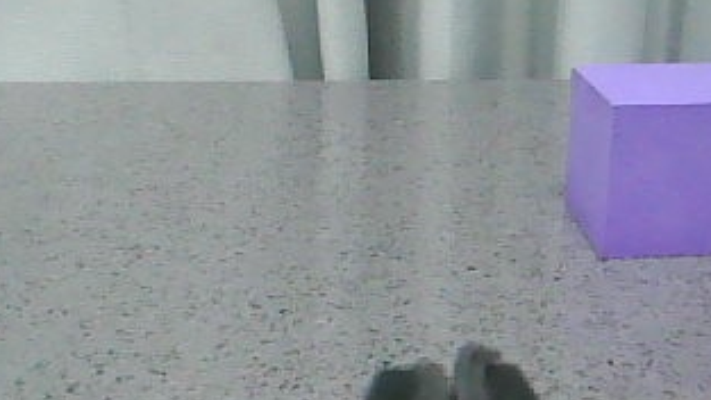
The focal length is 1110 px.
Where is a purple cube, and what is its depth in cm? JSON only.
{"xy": [666, 139], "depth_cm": 39.8}
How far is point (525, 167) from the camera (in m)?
0.511
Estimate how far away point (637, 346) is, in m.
0.348
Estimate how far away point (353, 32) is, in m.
0.653
